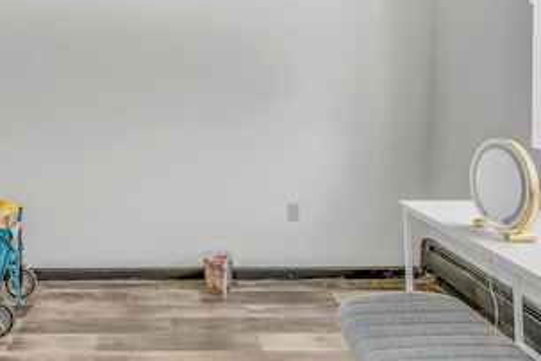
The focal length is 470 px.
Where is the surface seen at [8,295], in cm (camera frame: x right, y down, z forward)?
(-162, 71, 276)

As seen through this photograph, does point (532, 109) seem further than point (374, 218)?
No

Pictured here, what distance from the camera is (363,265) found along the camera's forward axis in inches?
136

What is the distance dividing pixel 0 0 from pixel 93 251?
1.77 metres

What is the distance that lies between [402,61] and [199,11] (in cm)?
138

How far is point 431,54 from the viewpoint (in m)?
3.27

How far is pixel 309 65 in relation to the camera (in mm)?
3136

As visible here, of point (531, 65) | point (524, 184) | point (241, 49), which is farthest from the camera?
point (241, 49)

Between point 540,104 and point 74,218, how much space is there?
2.66m

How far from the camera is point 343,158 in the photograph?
3.30 meters

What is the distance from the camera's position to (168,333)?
101 inches

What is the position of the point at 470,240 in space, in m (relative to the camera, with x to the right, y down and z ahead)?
(0.67, 0.19, 1.91)

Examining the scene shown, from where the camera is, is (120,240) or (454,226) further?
(120,240)

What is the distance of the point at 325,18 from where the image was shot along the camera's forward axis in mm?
3098

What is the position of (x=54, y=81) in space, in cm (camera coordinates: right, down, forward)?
(-142, -64, 281)

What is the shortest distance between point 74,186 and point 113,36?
1.04 metres

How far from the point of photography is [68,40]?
2.77 metres

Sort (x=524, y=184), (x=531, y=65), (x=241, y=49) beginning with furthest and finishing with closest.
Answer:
(x=241, y=49), (x=531, y=65), (x=524, y=184)

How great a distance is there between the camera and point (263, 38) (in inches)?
120

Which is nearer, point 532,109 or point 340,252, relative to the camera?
point 532,109

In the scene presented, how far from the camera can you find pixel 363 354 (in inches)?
64.9

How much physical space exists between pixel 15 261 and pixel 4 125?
902 mm

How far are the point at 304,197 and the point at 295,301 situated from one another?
654mm
